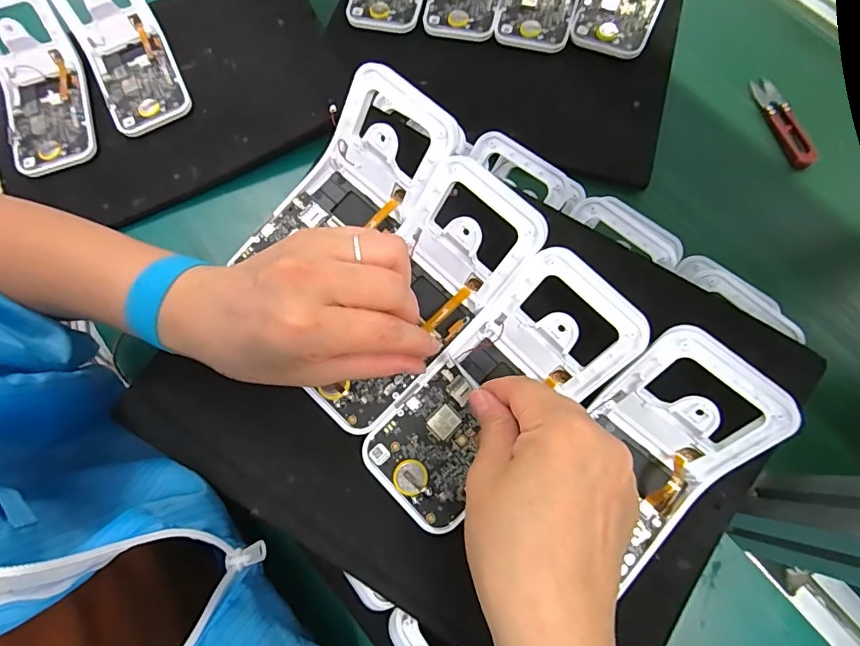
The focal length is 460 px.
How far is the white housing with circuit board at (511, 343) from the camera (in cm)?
27.4
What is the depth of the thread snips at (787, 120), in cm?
44.0
